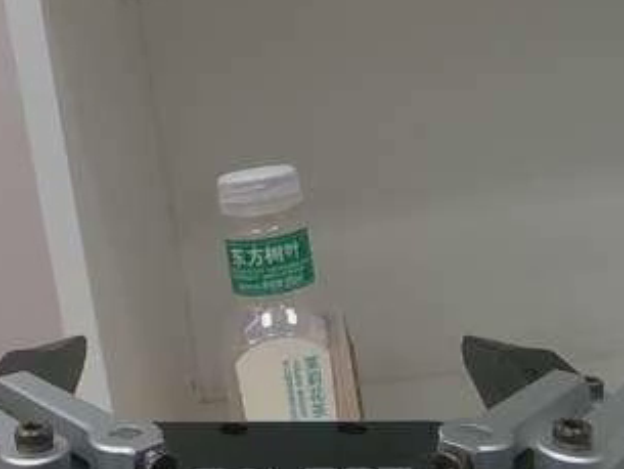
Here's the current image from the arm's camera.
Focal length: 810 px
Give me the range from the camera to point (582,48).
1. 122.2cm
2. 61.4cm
2. 61.4cm
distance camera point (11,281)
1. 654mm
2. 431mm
1. 654mm
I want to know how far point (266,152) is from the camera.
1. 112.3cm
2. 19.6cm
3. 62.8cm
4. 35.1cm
3. 62.8cm
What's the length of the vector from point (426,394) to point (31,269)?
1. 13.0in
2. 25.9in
1. 13.0in
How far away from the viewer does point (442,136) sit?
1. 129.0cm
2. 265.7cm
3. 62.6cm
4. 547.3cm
3. 62.6cm
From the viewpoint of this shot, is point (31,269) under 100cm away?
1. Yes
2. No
1. Yes
